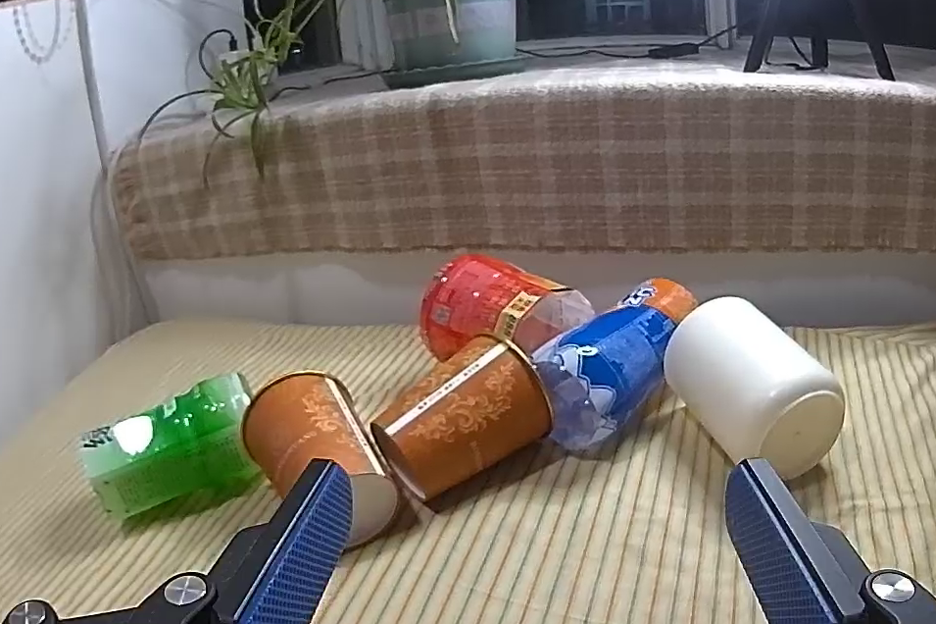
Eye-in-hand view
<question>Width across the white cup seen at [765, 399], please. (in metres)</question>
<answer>The white cup seen at [765, 399] is roughly 0.068 m across.</answer>
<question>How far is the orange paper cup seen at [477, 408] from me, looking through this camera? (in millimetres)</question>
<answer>The orange paper cup seen at [477, 408] sits 310 mm from the camera.</answer>
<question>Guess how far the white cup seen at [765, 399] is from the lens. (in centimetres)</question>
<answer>From where the picture was taken, the white cup seen at [765, 399] is about 27.9 cm away.</answer>
